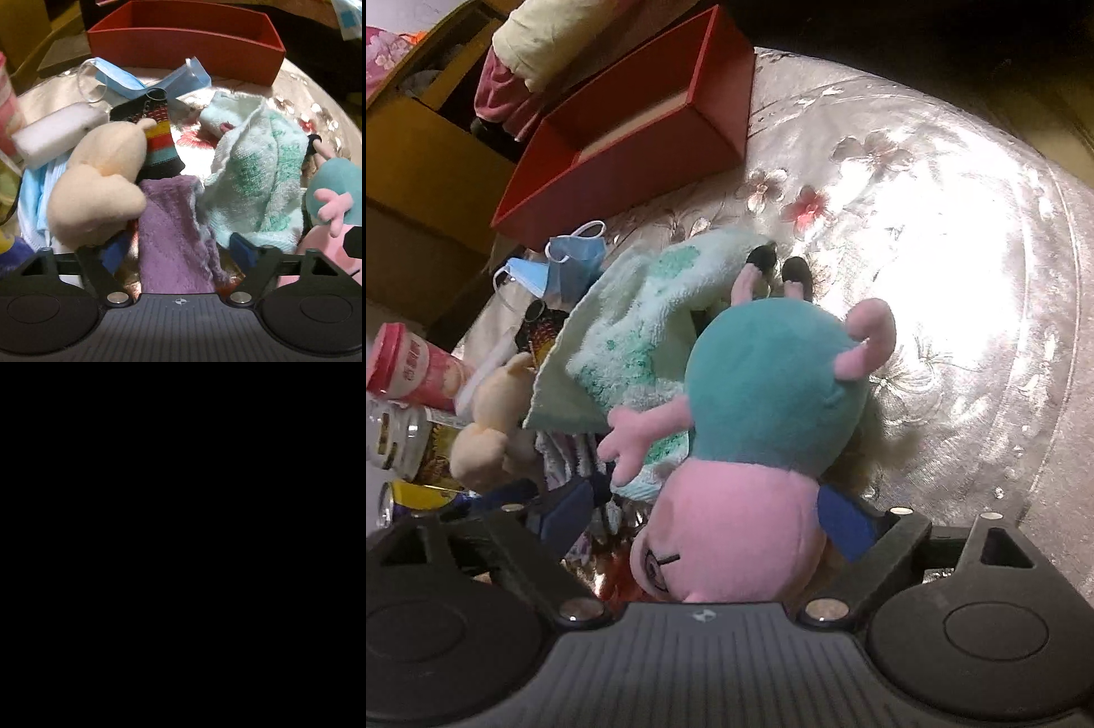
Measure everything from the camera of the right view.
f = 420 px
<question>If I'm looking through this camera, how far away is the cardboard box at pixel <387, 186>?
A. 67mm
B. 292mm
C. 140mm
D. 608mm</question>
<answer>D. 608mm</answer>
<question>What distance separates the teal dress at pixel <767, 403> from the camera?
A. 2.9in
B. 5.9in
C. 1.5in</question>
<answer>B. 5.9in</answer>
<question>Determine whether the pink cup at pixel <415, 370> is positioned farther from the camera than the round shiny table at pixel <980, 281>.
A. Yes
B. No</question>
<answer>A. Yes</answer>
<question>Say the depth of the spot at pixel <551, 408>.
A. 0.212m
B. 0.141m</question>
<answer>A. 0.212m</answer>
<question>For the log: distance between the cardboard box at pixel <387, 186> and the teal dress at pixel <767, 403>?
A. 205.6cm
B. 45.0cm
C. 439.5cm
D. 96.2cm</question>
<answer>D. 96.2cm</answer>
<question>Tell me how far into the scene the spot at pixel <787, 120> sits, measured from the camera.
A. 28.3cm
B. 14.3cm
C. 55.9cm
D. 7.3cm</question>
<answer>A. 28.3cm</answer>
